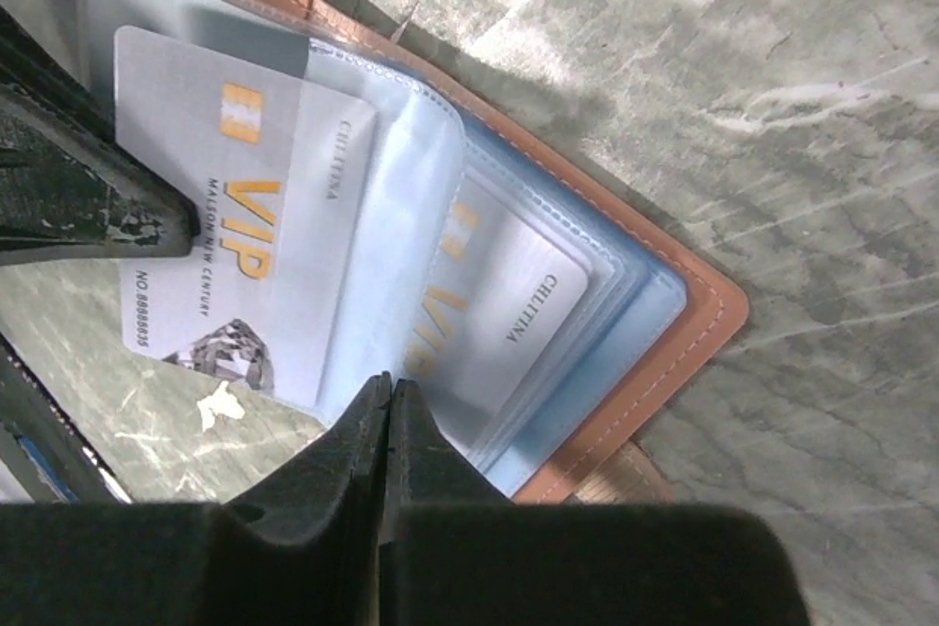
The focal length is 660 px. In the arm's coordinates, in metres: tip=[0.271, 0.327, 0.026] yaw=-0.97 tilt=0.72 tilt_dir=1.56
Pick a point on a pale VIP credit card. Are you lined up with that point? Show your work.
Pale VIP credit card: at (253, 138)
Going straight down, the gripper lands at: (433, 360)
Gap right in the picture ≈ -0.029 m
Gap up in the picture ≈ 0.055 m
Picture right, in the arm's axes = (cos(yaw), sin(yaw)) = (cos(-0.97), sin(-0.97)) = (0.565, -0.825)
Picture up, in the arm's axes = (-sin(yaw), cos(yaw)) = (0.825, 0.565)
Move = gap right × picture right + gap up × picture up = -0.029 × (0.565, -0.825) + 0.055 × (0.825, 0.565) = (0.029, 0.055) m
Goal = tip + move = (0.271, 0.327) + (0.029, 0.055) = (0.300, 0.382) m
Distance to move = √(0.029² + 0.055²) = 0.062 m
Lined up (within 0.02 m)? 0.062 ≥ 0.02, so no
